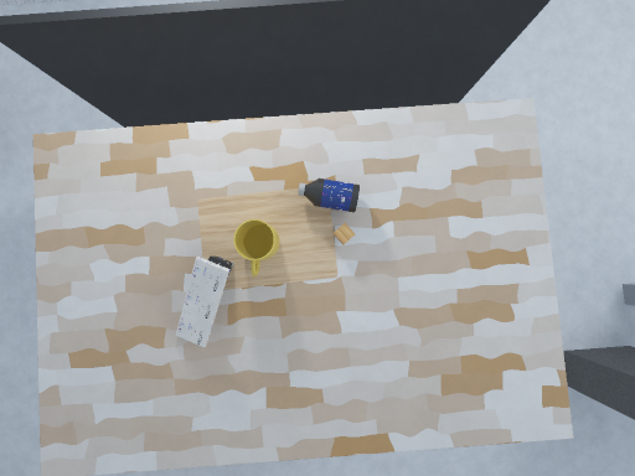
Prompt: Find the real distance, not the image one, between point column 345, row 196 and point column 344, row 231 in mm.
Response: 81

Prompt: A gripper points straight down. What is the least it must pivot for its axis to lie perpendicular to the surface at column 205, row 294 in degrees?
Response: 23

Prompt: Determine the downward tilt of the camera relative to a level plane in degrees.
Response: 86

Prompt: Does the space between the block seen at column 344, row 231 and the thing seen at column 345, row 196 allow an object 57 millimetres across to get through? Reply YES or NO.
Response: NO

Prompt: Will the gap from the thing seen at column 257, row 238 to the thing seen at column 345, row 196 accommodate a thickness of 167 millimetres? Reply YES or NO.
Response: NO

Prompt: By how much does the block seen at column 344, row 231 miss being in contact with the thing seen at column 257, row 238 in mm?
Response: 129

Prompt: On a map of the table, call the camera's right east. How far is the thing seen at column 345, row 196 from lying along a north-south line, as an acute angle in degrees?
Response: 80

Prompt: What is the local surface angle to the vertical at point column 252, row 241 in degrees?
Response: 89

